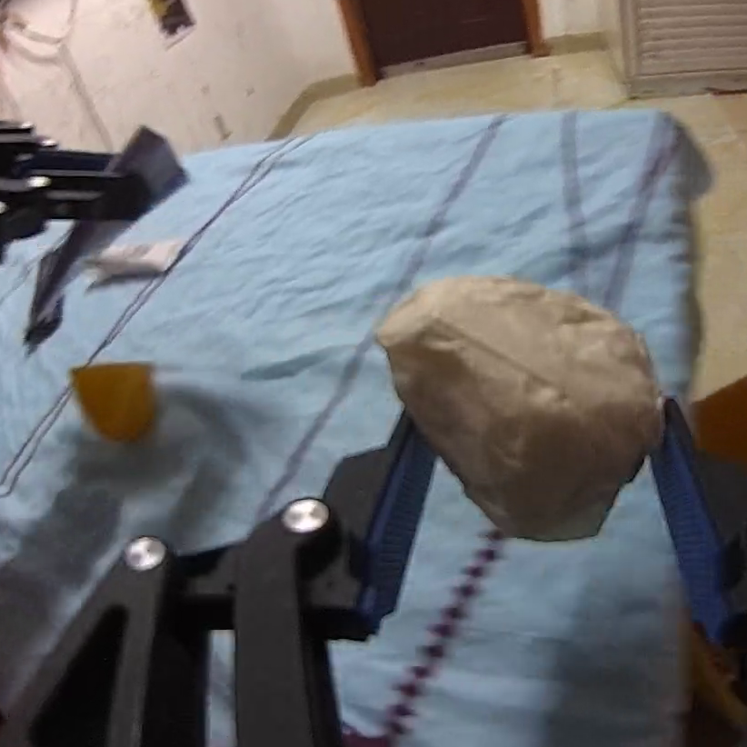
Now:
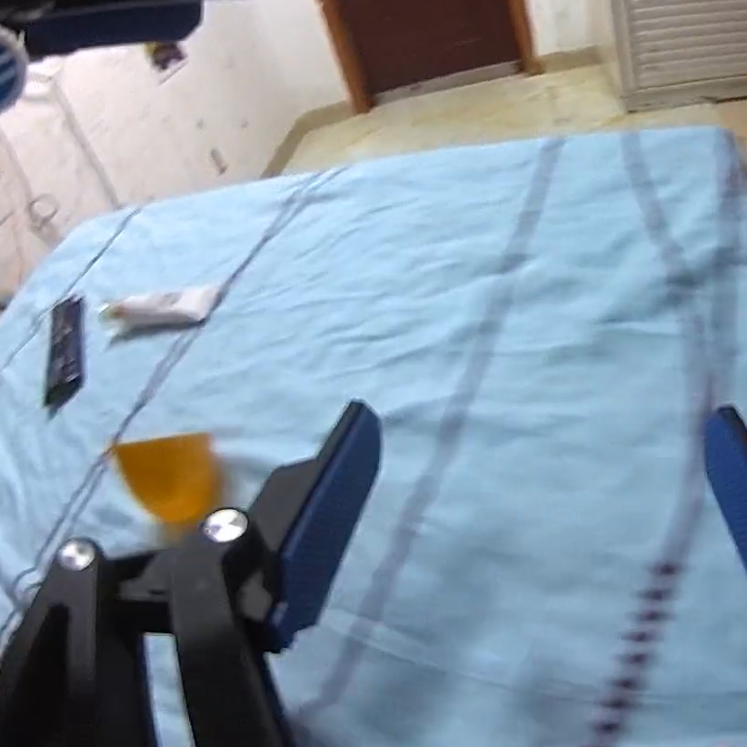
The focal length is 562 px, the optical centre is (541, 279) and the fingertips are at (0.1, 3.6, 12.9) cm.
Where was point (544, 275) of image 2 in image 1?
[459, 240]
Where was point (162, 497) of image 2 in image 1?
[108, 417]
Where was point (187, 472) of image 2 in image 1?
[130, 396]
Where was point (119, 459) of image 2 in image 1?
[76, 385]
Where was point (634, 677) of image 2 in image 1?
[461, 608]
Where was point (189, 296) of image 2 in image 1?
[158, 249]
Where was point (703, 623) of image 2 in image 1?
[533, 569]
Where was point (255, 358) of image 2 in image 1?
[205, 305]
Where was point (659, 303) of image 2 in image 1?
[556, 271]
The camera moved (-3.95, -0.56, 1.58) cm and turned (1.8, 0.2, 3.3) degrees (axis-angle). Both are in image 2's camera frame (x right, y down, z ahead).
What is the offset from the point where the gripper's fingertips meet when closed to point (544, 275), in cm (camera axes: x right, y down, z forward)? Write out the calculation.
In image 1: (459, 240)
Lens distortion: small
Corrected for the turn = (459, 240) rotated by (-1.8, -0.2, -3.3) degrees = (456, 263)
Parallax in x = 456 − 544 = -88 px
Pixels from centre = 456 − 541 = -85 px
Depth = (focal length × move right − pixels from centre × move ahead) ÷ parallax = (562 × (-3.95) − (-85) × 1.58) ÷ (-88) = (-2219.9 − (-134.3)) ÷ (-88) = -2085.6 ÷ (-88) = 23.7 cm
Right of the camera = (x − centre x) × depth ÷ focal length = (544 − 541) × 23.7 ÷ 562 = 0.1 cm
Down from the camera = (y − centre y) × depth ÷ focal length = (275 − 279) × 23.7 ÷ 562 = -0.2 cm
Offset = (right, down, depth) − fingertips = (0.1, -0.2, 23.7) − (0.1, 3.6, 12.9) = (0.0, -3.8, 10.8) cm
If I closed now, would that point be between the fingertips? no
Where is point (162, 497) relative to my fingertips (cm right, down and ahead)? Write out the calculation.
In image 1: (108, 417)
Lens distortion: too large to triangulate
Depth ≈ 15.2 cm
Right of the camera ≈ -13.3 cm
Down from the camera ≈ 7.6 cm
Offset = (right, down, depth) − fingertips = (-13.3, 7.6, 15.2) − (0.1, 3.6, 12.9) = (-13.4, 4.0, 2.3) cm
If I closed now, would that point be between the fingertips? no
